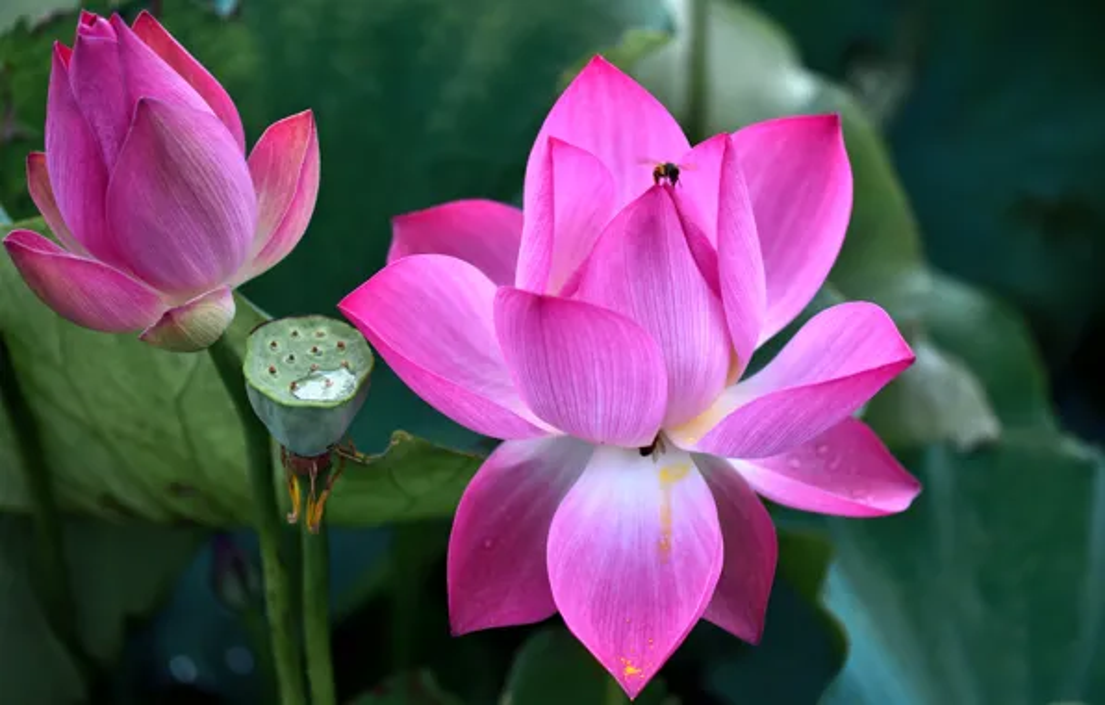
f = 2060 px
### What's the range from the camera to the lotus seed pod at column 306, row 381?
69.4 cm.

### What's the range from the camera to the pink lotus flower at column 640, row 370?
73.0 cm.

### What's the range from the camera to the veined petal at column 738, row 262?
74.6 cm.

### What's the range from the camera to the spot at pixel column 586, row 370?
72.6 cm.

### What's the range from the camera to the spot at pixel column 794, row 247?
83.4 cm.

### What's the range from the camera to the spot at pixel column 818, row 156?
83.4 cm.

